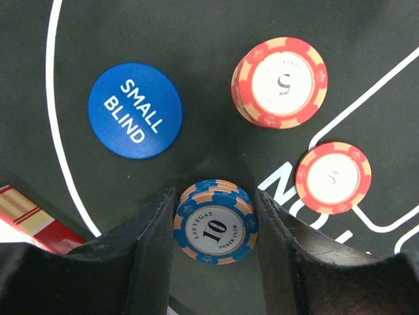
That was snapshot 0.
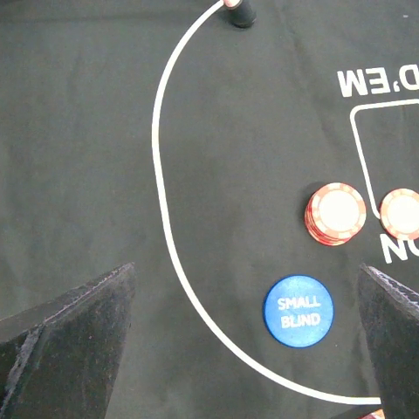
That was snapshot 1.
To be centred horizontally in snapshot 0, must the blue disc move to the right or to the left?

Right

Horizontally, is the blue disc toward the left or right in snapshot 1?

Right

